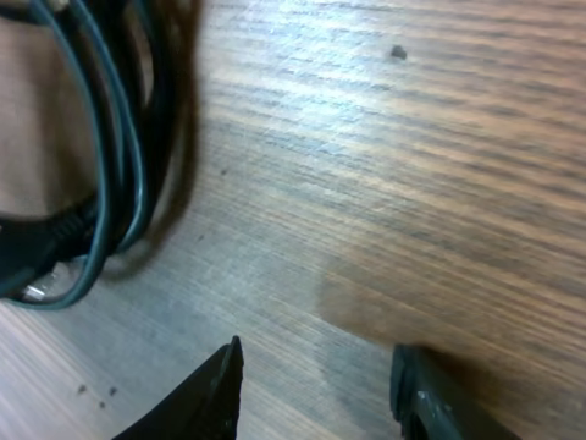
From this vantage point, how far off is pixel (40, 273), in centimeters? 13.9
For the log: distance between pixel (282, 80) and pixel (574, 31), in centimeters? 6.3
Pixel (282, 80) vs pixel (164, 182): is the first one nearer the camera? Yes.
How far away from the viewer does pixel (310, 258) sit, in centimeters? 10.6
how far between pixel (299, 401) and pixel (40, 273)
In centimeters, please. 9.6
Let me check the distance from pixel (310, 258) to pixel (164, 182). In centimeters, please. 6.0
